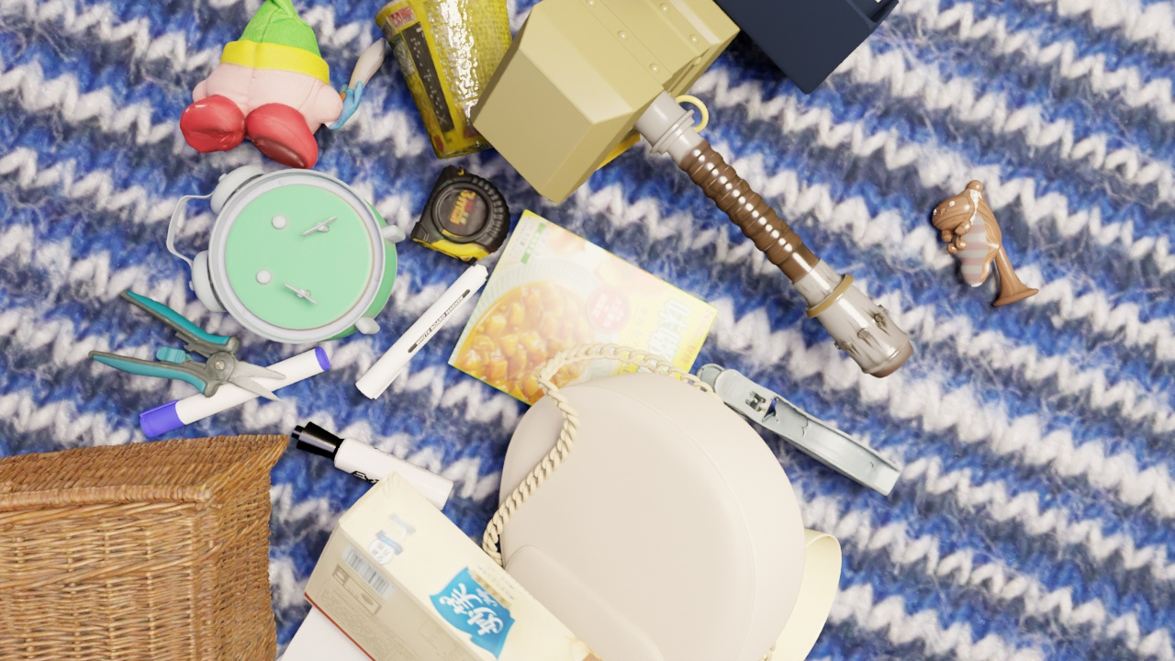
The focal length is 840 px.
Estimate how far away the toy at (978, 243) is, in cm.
65.7
